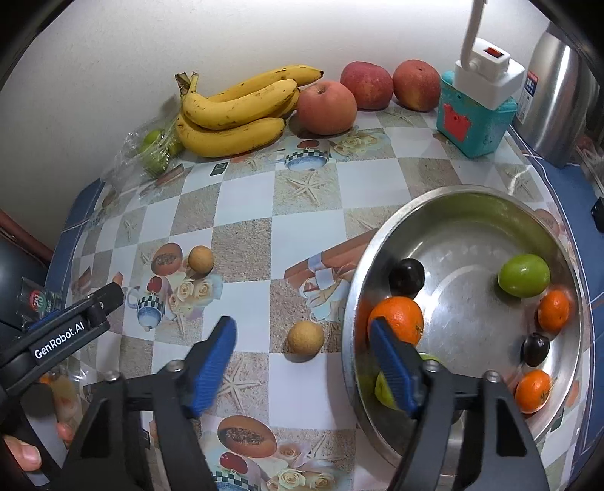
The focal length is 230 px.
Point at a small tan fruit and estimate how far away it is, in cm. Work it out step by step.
Location: (305, 336)
Endpoints: (288, 335), (324, 340)
Apparent size = √((324 - 288)² + (340 - 335)²) = 36 px
Actual size ≈ 2.5 cm
Depth = focal length × actual size / apparent size = 230 × 2.5 / 36 = 16.0 cm
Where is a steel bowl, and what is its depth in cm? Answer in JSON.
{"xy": [462, 232], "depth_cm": 16.6}
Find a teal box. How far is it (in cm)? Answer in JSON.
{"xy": [476, 128], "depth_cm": 16.0}
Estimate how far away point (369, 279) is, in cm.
14.9
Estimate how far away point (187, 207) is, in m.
0.255
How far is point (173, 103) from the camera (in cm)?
31.2
